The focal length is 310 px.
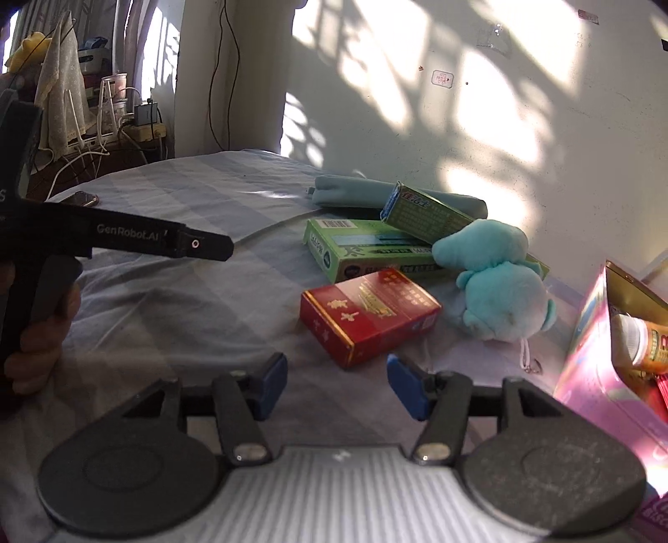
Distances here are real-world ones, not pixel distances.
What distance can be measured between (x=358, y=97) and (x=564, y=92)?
1.107ft

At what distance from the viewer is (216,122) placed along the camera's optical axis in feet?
2.234

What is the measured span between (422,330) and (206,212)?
11.13 inches

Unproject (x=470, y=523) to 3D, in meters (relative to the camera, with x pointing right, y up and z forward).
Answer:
(0.020, -0.037, 0.035)

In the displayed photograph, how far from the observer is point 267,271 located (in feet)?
0.860

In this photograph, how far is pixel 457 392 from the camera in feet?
0.274

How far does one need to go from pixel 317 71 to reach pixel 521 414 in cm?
62.1

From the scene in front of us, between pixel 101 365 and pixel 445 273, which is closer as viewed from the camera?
pixel 101 365

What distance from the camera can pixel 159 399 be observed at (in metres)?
0.075

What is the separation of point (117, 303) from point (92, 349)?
4.8cm

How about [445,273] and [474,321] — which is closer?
[474,321]

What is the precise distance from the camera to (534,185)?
354 millimetres

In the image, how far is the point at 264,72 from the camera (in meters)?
0.563

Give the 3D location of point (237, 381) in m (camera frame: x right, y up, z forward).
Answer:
(-0.034, -0.031, 0.095)

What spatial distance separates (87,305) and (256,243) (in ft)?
0.571

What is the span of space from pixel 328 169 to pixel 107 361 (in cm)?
52.0

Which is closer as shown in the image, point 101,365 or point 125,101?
point 101,365

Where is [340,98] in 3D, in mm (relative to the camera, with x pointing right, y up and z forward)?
(-4, 343, 489)

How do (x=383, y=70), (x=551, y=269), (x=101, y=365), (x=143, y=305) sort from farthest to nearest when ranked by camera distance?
1. (x=383, y=70)
2. (x=551, y=269)
3. (x=143, y=305)
4. (x=101, y=365)

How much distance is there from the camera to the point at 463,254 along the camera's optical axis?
0.801 feet

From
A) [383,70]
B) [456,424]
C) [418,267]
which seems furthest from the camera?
[383,70]

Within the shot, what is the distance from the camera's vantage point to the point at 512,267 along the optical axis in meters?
0.217

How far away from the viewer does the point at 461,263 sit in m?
0.250
